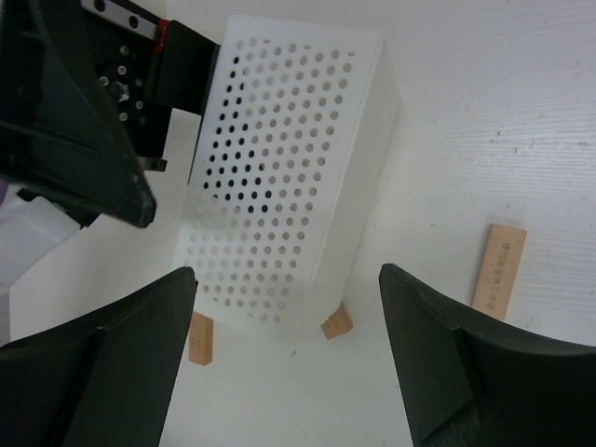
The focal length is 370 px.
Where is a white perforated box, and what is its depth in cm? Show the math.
Pixel: (299, 120)
Edge pixels: (248, 333), (321, 26)
Size in pixels = √((321 − 248)² + (333 − 26)²) = 316 px
Physical size ≈ 19.3 cm
Depth = focal length × physical size / size in pixels = 370 × 19.3 / 316 = 22.6 cm
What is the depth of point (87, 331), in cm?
8.3
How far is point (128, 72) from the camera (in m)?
0.217
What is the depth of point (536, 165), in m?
0.284
